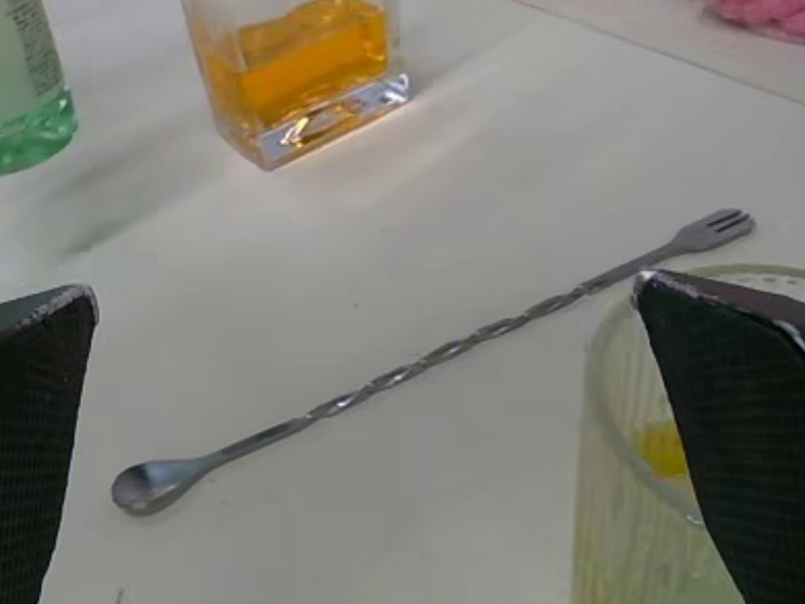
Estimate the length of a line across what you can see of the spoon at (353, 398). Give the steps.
Physical span ≈ 25.1 cm
Edge pixels: (116, 502), (753, 224)
Span in the image = √((753 − 116)² + (502 − 224)²) = 695 px
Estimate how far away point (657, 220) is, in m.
0.32
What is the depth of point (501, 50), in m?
0.45
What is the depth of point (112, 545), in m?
0.25
